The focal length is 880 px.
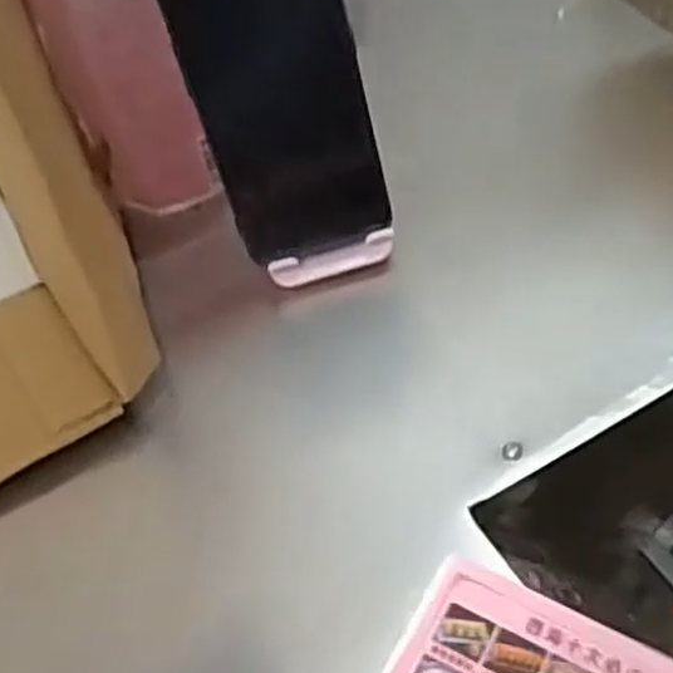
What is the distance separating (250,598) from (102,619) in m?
0.131

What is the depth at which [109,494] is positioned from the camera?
0.741 meters

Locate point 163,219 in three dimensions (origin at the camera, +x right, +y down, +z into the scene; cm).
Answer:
(-9.6, -6.5, 52.8)

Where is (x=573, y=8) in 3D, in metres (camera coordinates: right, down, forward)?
(0.161, -0.220, 0.600)

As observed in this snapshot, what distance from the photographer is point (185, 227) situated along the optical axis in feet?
1.742

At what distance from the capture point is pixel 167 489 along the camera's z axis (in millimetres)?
774

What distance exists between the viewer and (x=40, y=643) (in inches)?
27.69

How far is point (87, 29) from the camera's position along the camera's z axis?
443 mm

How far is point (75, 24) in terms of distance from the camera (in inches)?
17.40

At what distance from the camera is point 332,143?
1.453ft

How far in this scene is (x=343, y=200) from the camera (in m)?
0.458

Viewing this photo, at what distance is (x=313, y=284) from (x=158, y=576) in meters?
0.402

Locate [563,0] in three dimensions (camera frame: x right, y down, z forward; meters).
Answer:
(0.156, -0.227, 0.606)

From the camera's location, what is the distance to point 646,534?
50.3 cm

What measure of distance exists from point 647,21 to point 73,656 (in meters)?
0.641
